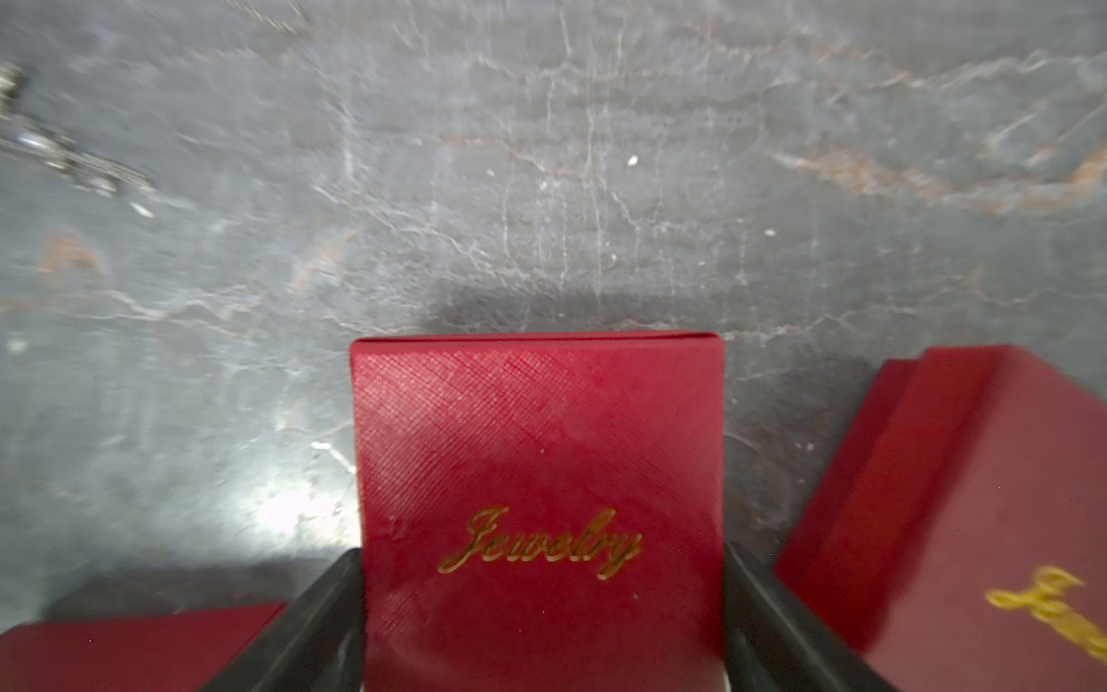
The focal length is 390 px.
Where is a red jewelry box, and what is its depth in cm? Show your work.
Location: (539, 448)
Opposite edges: (362, 513), (721, 511)
Apparent size = sqrt((721 - 362)^2 + (513 - 511)^2) = 359 px
Actual size ≈ 7.9 cm
Depth = focal length * actual size / apparent size = 390 * 7.9 / 359 = 8.6 cm
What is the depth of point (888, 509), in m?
0.090
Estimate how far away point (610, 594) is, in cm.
8.5
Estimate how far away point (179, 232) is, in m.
0.117
